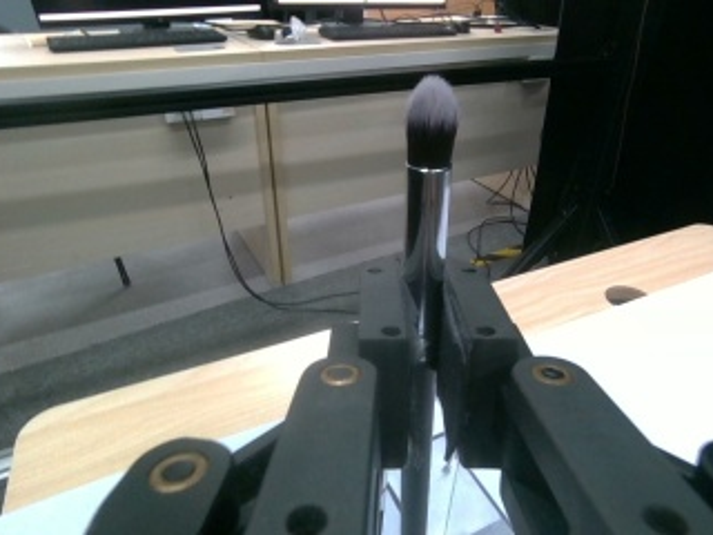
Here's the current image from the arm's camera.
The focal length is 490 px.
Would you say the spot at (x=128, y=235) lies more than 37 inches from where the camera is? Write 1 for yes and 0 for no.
1
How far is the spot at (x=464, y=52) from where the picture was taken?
58.6 inches
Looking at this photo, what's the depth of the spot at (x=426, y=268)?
3.6 inches
